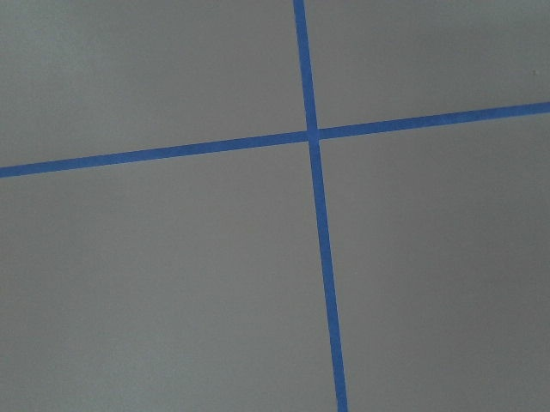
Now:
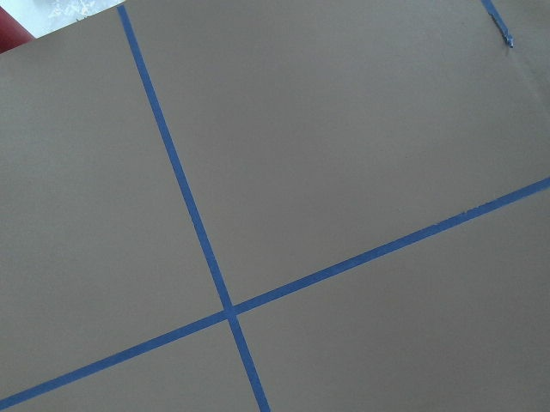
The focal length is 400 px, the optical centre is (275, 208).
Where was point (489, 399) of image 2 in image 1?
out of view
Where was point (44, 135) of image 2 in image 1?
out of view
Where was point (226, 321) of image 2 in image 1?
[306, 143]
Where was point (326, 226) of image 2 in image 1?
[445, 69]
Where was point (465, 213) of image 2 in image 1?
out of view
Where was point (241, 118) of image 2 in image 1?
out of view
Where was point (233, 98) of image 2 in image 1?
out of view
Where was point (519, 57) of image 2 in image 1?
out of view
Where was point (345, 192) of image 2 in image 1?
[479, 36]
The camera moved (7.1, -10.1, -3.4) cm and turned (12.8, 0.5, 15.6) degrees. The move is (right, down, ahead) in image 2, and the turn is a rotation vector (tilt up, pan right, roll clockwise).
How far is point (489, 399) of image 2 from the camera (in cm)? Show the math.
Same point in image 1: out of view, so can't triangulate
Depth ≈ 38.6 cm
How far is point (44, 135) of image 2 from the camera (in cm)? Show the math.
Same point in image 1: out of view, so can't triangulate
Depth ≈ 47.1 cm
